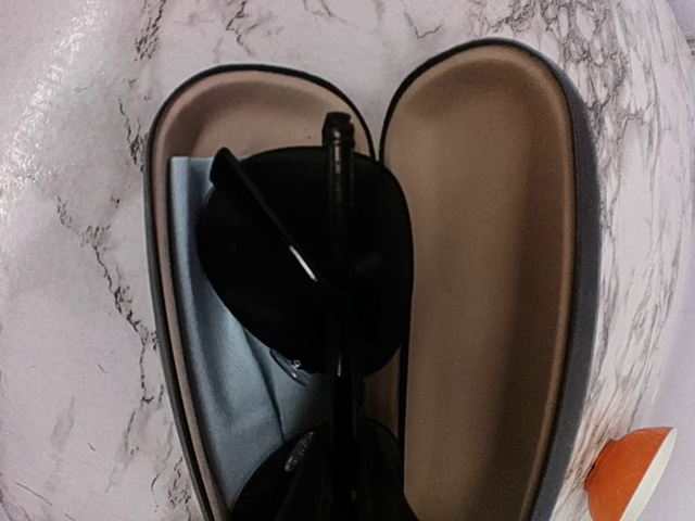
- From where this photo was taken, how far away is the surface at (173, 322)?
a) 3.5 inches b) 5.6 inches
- a)
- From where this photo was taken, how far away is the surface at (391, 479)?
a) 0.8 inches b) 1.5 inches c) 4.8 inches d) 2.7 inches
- d)
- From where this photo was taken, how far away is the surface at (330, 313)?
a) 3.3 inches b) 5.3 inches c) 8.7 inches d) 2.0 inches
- a)
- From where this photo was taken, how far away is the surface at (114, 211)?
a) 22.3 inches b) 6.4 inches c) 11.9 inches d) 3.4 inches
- d)
